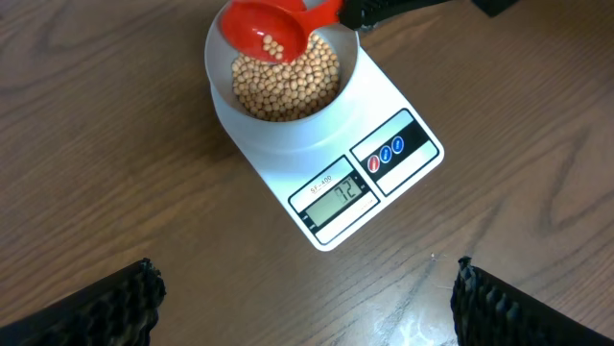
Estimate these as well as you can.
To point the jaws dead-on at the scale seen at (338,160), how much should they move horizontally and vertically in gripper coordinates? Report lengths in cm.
right: 2.7 and down: 4.3
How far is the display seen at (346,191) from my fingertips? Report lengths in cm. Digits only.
19.5
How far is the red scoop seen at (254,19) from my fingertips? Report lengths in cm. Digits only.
20.5
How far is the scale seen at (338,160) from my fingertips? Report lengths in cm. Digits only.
19.9
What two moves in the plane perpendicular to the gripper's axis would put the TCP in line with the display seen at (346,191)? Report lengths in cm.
right: 3.4 and down: 6.9
